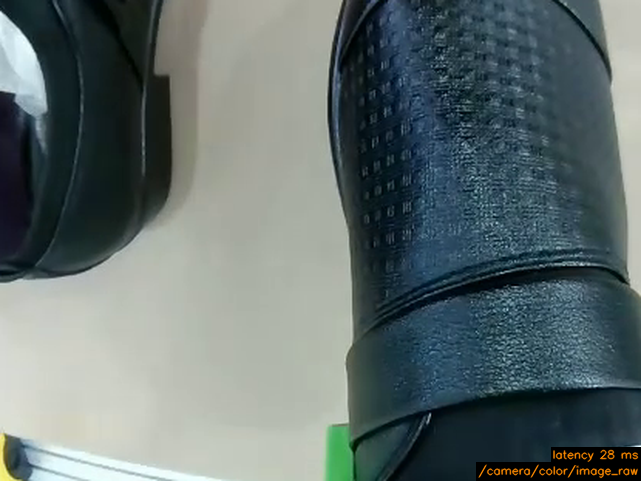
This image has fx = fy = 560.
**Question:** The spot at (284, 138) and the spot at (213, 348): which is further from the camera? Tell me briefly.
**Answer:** The spot at (213, 348), it's more distant.

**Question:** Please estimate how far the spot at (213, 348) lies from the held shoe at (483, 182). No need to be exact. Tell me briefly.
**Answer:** Around 213 mm.

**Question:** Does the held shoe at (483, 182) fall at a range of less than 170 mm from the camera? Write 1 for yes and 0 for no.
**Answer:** 1

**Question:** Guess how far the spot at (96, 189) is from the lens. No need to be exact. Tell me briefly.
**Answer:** 196 mm.

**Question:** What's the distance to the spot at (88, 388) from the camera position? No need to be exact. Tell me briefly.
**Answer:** The spot at (88, 388) sits about 318 mm away.

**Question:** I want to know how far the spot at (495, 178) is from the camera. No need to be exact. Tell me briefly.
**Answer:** That's 104 mm.

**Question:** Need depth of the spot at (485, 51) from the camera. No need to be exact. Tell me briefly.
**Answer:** Around 109 mm.

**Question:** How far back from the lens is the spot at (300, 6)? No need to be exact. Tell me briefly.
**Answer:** Somewhere near 221 mm.

